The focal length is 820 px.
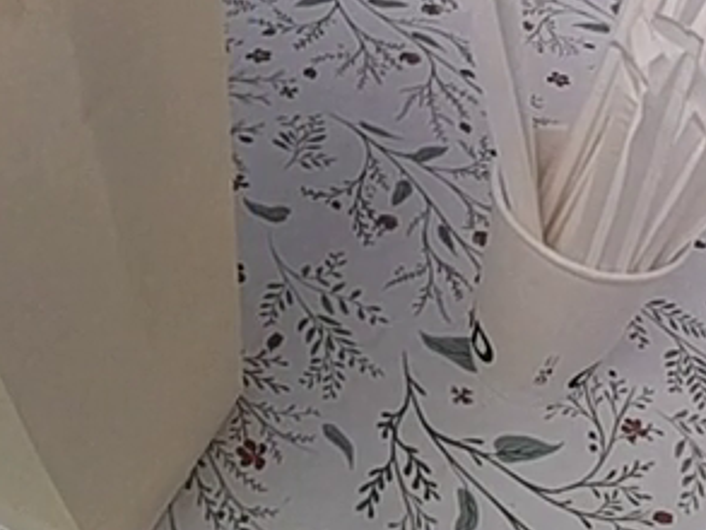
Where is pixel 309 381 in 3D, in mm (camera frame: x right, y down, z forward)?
(-20, 54, 379)

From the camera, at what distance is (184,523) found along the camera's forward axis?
32.4cm

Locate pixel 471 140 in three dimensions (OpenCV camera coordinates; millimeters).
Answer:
(75, -78, 510)

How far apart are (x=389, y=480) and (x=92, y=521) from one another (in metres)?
0.140

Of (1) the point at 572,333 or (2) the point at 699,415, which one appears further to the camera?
(2) the point at 699,415

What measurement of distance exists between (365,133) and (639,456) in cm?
25.3

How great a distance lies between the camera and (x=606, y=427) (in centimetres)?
37.7

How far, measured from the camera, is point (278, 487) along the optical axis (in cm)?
34.1

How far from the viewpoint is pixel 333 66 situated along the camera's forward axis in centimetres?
54.8

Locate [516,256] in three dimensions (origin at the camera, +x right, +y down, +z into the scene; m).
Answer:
(0.063, -0.003, 0.313)

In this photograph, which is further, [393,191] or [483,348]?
[393,191]

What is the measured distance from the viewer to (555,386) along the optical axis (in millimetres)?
361

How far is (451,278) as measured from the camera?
430 mm

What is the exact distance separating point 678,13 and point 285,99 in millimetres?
282

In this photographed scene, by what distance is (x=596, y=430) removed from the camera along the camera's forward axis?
1.235 ft

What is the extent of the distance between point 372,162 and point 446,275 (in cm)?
9.4

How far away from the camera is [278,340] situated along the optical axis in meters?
0.393

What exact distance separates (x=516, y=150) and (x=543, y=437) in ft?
0.475

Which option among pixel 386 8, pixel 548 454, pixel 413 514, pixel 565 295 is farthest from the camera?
pixel 386 8

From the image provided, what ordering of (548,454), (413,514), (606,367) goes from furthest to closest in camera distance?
1. (606,367)
2. (548,454)
3. (413,514)

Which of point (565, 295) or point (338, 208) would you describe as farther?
point (338, 208)

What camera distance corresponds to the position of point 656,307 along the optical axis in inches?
17.00

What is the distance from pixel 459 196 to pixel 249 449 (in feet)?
0.659
